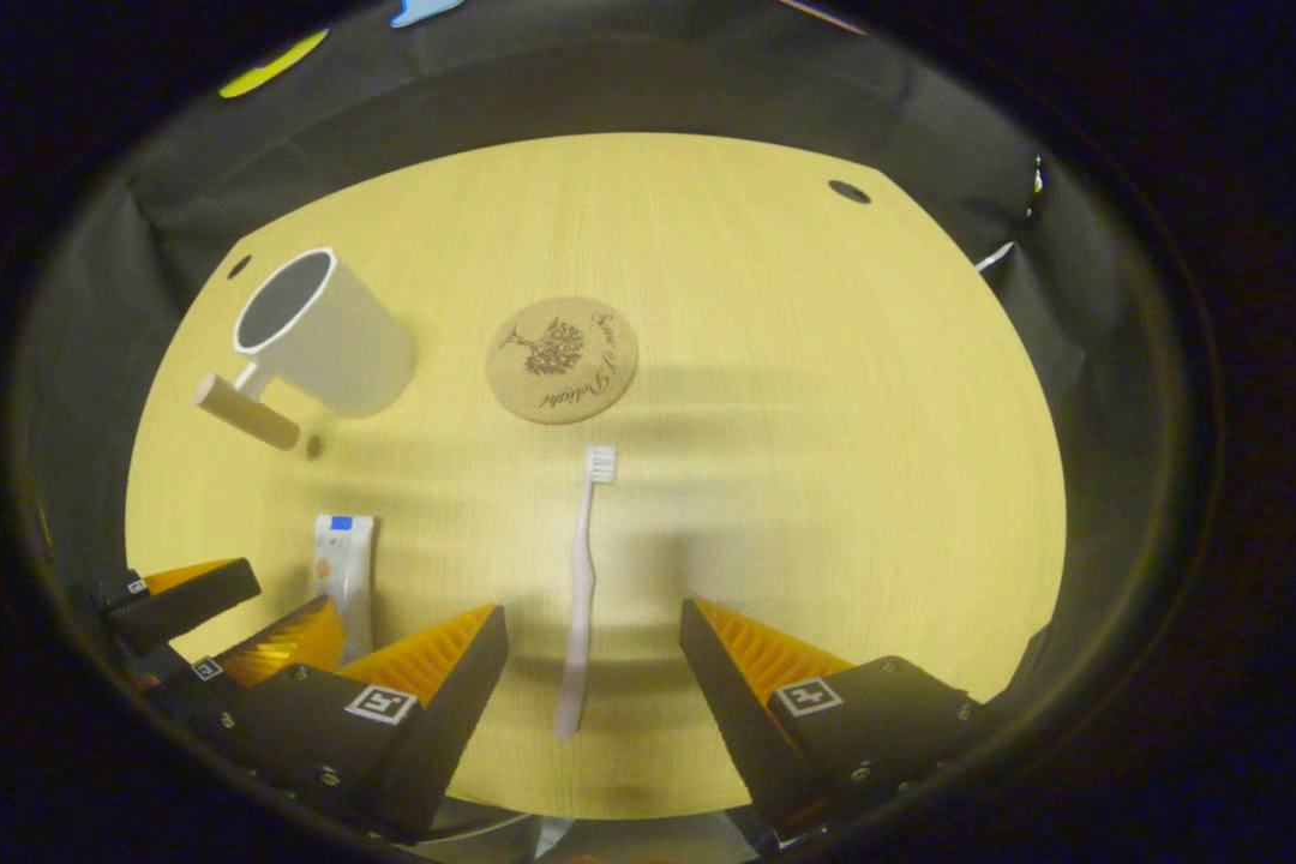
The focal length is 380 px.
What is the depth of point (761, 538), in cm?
18.3
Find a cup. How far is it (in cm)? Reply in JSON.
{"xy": [322, 340], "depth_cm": 14.4}
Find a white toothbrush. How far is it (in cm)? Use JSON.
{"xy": [599, 454], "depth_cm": 20.0}
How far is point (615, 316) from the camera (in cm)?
22.7
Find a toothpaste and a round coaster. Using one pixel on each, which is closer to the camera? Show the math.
Toothpaste: pixel (343, 532), depth ≈ 17.9 cm
Round coaster: pixel (562, 361), depth ≈ 21.6 cm
Comparison: 17.9 < 21.6
Answer: toothpaste
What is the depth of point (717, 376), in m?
0.21
